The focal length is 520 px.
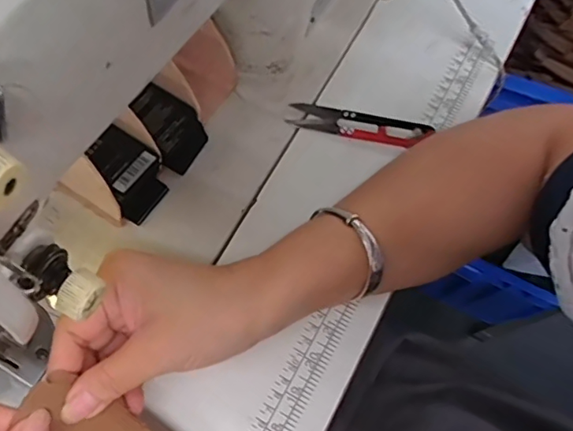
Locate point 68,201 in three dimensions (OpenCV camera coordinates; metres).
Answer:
(-0.150, -0.010, 0.342)

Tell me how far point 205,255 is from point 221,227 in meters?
0.023

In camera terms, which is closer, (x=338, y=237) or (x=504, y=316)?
(x=338, y=237)

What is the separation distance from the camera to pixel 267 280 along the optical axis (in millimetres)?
278

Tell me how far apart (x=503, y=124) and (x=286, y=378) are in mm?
205

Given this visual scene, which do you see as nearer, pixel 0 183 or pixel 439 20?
pixel 0 183

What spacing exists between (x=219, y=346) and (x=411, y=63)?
0.285 metres

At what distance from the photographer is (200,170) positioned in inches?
14.83

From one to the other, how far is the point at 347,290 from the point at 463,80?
0.731 feet

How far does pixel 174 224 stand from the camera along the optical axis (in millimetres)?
352

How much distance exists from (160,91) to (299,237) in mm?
150

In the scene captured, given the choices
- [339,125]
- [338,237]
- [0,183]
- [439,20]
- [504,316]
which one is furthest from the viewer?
[504,316]

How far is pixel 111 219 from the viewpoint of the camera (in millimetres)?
341

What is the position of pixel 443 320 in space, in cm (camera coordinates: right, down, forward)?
(31.4, 22.0, 111.5)

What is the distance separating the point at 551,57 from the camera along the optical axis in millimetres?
607

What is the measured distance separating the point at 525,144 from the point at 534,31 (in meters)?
0.325

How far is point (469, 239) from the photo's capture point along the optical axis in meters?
0.332

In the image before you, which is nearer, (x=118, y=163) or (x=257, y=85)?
(x=118, y=163)

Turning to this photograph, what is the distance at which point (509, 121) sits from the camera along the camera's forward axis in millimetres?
354

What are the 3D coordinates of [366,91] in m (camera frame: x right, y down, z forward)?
(0.055, -0.088, 0.412)

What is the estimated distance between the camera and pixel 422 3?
17.73 inches

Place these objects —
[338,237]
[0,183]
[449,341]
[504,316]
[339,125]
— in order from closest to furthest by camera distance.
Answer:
1. [0,183]
2. [338,237]
3. [339,125]
4. [504,316]
5. [449,341]

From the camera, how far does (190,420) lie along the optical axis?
0.982 ft
